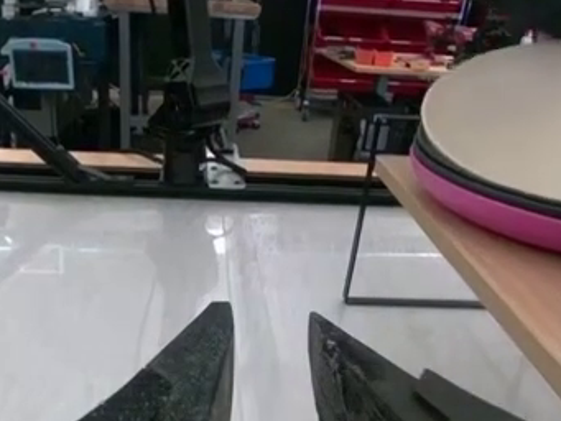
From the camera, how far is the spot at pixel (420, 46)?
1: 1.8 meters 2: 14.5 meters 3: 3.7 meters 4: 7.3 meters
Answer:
3
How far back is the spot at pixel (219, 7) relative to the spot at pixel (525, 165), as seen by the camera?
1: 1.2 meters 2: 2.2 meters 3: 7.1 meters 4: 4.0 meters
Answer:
2
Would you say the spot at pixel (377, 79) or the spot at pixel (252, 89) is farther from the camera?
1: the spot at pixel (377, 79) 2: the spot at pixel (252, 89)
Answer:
2
